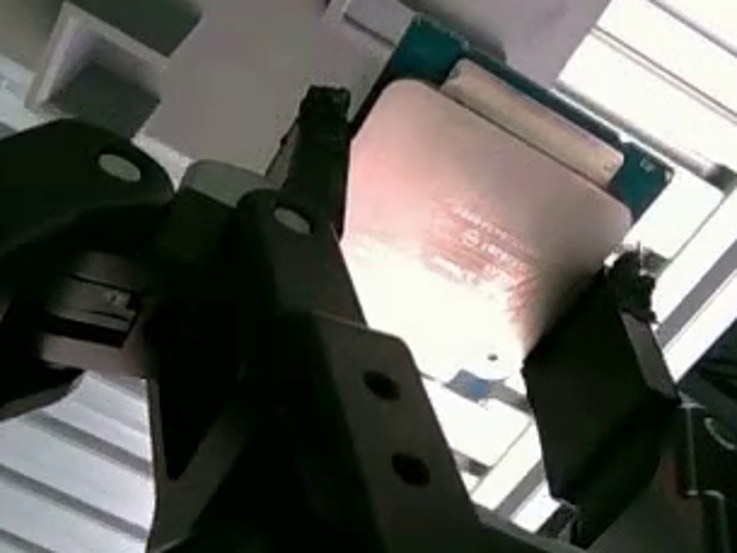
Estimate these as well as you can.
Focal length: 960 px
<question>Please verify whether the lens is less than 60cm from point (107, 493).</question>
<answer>Yes.</answer>
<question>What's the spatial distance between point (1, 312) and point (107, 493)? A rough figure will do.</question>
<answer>About 36cm.</answer>
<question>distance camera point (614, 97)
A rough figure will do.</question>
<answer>About 32cm.</answer>
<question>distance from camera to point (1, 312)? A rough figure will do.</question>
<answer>About 9cm.</answer>
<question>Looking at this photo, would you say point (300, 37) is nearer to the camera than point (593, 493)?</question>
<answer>No.</answer>
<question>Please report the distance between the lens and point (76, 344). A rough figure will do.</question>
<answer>About 11cm.</answer>
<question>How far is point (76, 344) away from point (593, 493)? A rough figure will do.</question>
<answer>About 7cm.</answer>
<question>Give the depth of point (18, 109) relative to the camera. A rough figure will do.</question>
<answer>About 34cm.</answer>
